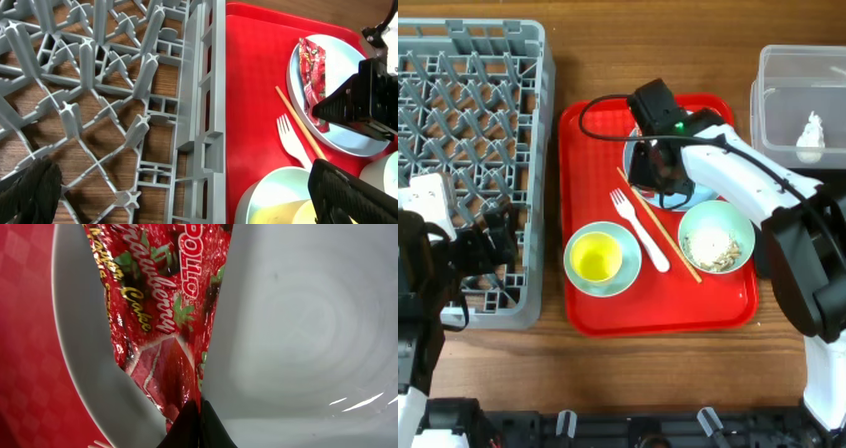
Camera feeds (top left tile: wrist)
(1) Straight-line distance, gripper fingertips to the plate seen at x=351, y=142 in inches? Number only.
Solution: 13.6
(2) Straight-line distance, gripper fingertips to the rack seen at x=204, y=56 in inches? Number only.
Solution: 6.9
